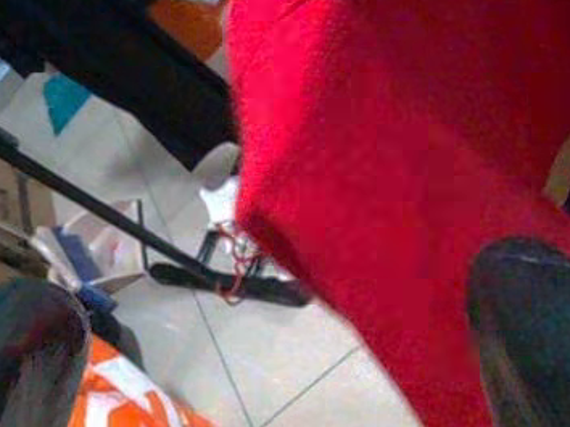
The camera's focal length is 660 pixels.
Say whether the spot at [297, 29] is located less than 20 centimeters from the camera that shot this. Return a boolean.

True

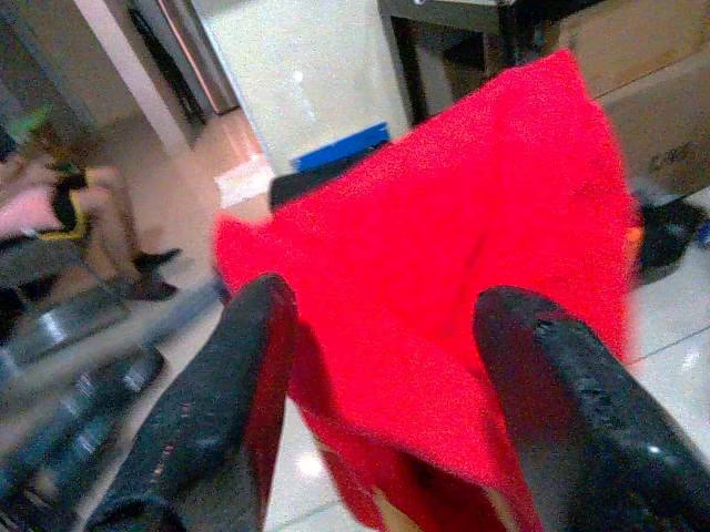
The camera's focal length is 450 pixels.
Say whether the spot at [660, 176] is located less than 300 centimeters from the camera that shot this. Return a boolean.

True

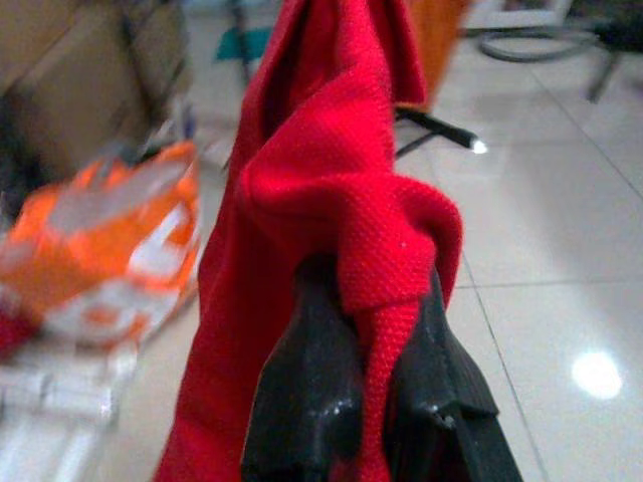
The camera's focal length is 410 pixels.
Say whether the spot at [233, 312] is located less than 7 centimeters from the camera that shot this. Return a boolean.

False

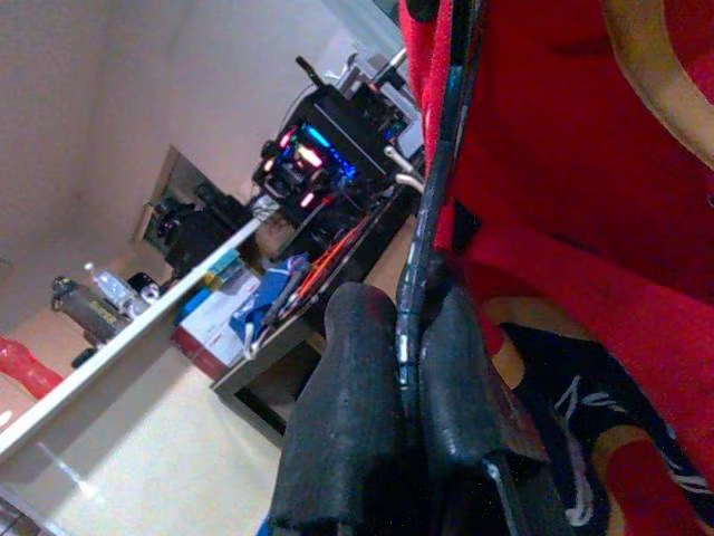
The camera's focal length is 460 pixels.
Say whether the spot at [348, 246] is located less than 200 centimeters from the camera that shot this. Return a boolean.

True

